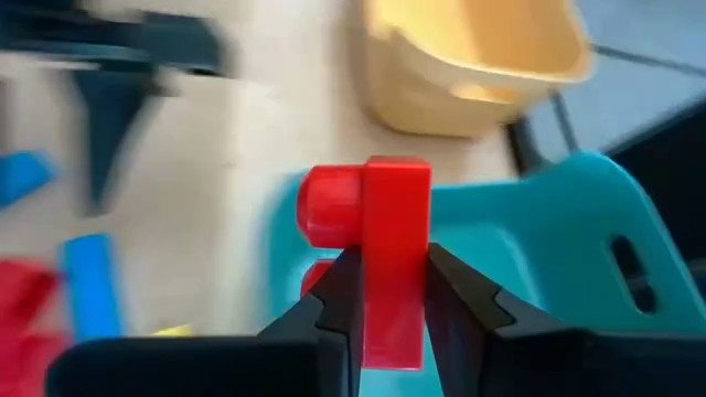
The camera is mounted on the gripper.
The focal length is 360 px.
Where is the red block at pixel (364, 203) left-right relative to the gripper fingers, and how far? Left: 0.8 centimeters
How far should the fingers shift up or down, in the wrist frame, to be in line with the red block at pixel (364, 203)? Up: 2.1 centimeters
